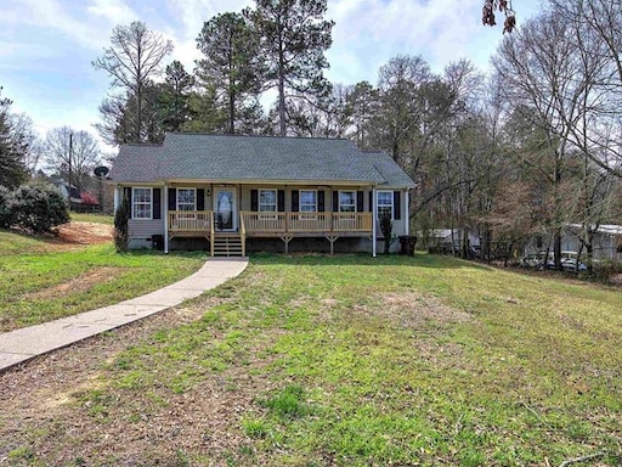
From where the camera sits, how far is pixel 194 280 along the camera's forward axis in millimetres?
10070

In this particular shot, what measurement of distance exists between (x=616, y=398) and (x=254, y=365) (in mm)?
3486

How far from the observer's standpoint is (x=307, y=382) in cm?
418

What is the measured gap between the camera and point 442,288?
10.5 meters

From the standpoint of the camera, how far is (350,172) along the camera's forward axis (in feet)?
59.5

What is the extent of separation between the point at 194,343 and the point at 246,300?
2.71 m

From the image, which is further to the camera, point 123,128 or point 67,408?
point 123,128

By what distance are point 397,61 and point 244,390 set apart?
2794 cm

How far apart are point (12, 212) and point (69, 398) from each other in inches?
759

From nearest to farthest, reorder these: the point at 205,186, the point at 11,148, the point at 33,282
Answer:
the point at 33,282 < the point at 205,186 < the point at 11,148

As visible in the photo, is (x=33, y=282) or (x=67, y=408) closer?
(x=67, y=408)

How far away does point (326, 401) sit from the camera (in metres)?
3.76

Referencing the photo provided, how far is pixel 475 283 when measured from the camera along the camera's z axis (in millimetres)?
11912

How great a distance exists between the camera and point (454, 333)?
6356 mm

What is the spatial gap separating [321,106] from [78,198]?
31.8m

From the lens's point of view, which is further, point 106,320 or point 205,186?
point 205,186

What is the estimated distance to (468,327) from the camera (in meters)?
6.78

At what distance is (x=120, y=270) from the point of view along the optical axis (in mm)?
10805

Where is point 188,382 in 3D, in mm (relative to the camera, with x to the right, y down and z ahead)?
(-1166, 1415, 4066)

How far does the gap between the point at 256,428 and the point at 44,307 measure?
5273 millimetres

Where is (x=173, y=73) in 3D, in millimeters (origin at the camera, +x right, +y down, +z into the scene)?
(-10417, -12047, 31936)

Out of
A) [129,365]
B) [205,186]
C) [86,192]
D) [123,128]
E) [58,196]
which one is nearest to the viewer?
[129,365]

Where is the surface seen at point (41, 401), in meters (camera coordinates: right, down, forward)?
(-2.27, 1.42, 3.52)
